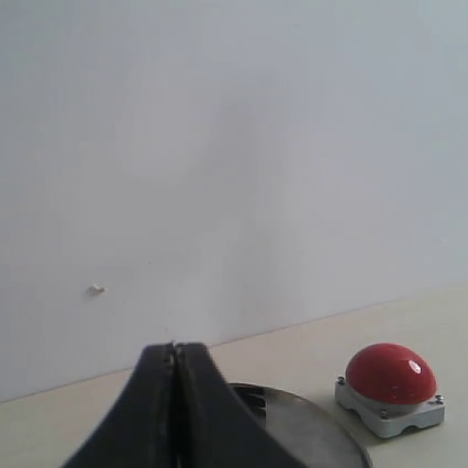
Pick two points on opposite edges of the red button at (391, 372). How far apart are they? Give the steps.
Real span ≈ 6.4 cm
Edges: (391, 344), (391, 403)
Span in the image = 403 - 344 = 59 px
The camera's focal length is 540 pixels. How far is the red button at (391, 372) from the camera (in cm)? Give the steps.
Depth = focal length · real span / span in the image = 540 · 6.4 / 59 = 58.6 cm
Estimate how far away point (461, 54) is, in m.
0.751
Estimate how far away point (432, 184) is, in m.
0.805
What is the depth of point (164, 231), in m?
0.684
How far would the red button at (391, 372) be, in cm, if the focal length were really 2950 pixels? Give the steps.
Depth = focal length · real span / span in the image = 2950 · 6.4 / 59 = 320.0 cm
